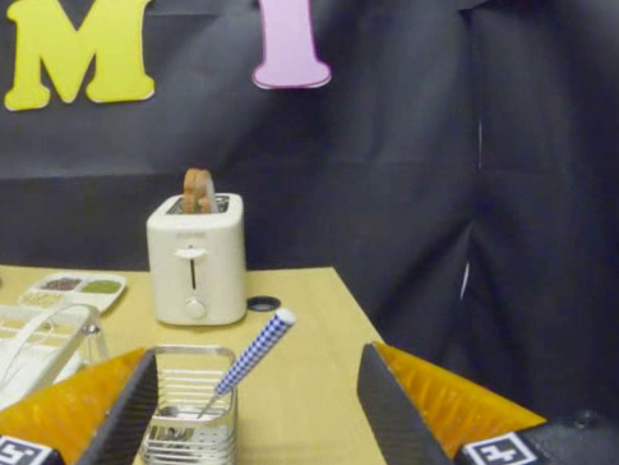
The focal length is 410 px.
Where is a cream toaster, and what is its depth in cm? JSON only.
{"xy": [193, 239], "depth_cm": 49.1}
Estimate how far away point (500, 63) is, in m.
0.696
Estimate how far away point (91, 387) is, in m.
0.109
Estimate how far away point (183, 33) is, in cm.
77.8
